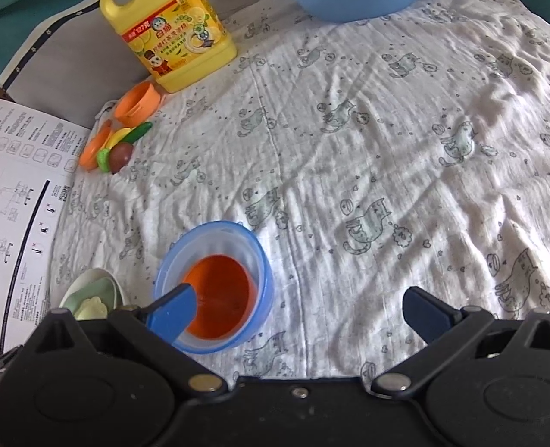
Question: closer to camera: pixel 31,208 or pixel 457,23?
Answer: Pixel 457,23

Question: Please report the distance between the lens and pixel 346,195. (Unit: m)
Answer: 0.264 m

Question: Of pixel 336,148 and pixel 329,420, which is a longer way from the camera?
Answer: Pixel 336,148

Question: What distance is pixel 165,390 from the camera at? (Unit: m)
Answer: 0.053 m

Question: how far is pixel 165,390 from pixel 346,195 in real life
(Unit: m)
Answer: 0.233 m

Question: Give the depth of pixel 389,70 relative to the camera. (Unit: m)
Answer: 0.310 m

